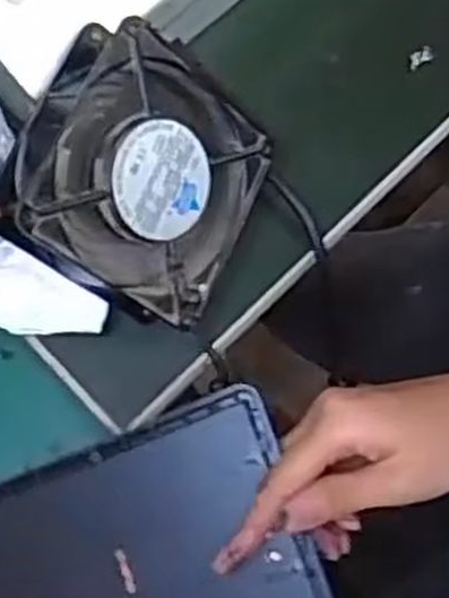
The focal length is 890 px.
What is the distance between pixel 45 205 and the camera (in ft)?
1.322

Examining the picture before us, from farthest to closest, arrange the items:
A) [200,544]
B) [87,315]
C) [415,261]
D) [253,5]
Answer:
[415,261] > [253,5] > [87,315] > [200,544]

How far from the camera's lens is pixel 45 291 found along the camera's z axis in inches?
19.25

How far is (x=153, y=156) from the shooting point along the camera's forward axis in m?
0.438

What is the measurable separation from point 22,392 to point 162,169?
0.153 meters

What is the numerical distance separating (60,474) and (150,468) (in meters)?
0.044

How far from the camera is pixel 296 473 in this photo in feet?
1.308

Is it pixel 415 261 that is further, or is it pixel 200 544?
pixel 415 261

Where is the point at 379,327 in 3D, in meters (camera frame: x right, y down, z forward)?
(0.120, 0.021, 0.684)

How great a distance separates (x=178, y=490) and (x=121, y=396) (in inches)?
2.90

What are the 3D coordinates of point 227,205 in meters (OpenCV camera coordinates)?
(0.002, -0.051, 0.480)

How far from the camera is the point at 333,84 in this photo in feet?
1.721

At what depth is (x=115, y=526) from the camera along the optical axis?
0.434 meters

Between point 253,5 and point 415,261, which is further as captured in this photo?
point 415,261

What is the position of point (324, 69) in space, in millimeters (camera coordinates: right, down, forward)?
(60, -139, 525)

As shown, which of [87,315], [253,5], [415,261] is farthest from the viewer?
[415,261]

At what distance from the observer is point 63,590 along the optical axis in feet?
1.429

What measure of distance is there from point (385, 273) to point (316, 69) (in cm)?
22.5

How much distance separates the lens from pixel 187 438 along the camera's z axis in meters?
0.432

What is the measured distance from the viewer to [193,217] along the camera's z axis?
1.504 ft

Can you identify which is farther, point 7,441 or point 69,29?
point 7,441

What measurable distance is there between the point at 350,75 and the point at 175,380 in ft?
0.688
